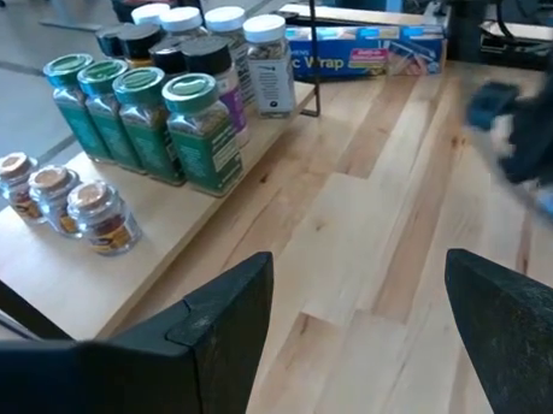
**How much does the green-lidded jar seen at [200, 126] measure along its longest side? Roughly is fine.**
0.11 m

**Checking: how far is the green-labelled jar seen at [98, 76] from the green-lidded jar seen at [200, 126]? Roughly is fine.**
0.11 m

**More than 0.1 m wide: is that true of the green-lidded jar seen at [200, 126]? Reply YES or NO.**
NO

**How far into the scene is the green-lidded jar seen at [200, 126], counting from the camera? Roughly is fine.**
0.32 m

